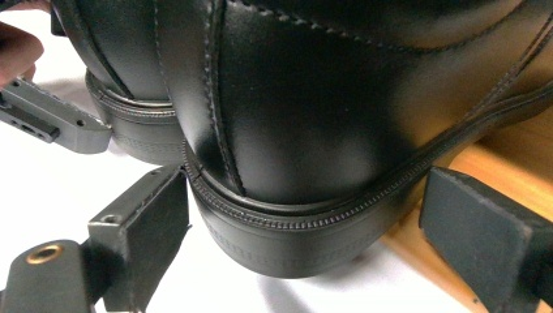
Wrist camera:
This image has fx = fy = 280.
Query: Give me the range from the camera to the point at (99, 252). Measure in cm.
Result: About 6.0 centimeters.
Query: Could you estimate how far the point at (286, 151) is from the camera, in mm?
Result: 71 millimeters from the camera.
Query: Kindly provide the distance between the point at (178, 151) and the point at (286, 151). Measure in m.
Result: 0.102 meters
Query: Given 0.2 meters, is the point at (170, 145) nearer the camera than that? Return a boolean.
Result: True
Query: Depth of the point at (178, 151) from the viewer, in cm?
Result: I'd say 15.6 centimeters.
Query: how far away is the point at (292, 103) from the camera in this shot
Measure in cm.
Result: Roughly 6.2 centimeters from the viewpoint.
